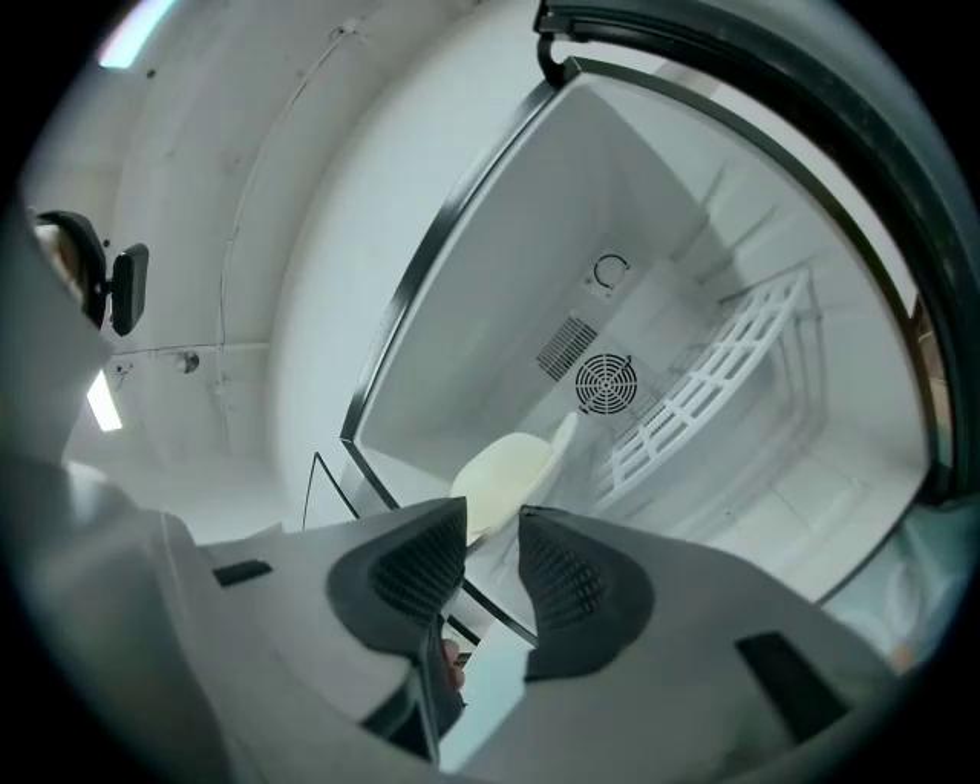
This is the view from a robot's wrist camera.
The round fan is roughly 3 inches across.
By my estimate, the round fan is 11 inches from the camera.
